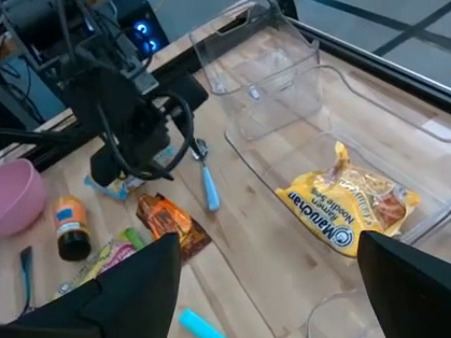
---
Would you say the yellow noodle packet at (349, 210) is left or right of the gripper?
right
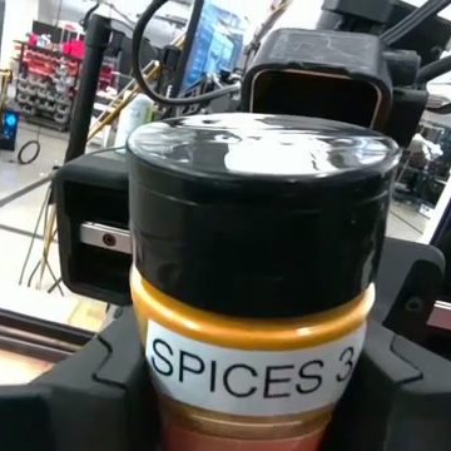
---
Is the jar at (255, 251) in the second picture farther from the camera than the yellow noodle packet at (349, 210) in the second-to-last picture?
no
